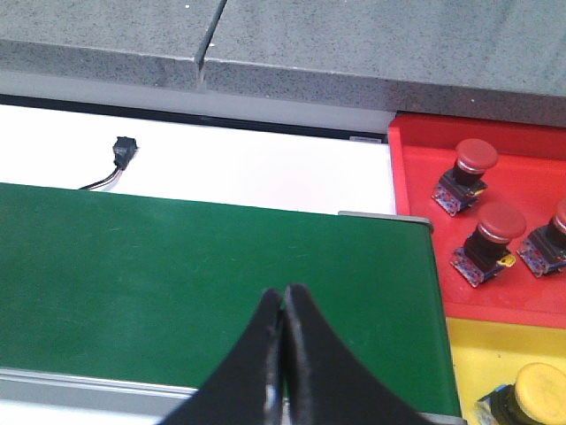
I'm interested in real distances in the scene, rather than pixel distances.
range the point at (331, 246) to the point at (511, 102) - 26.7 centimeters.
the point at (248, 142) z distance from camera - 51.8 centimeters.
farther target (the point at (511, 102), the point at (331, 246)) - The point at (511, 102).
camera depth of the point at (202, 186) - 46.9 centimeters.
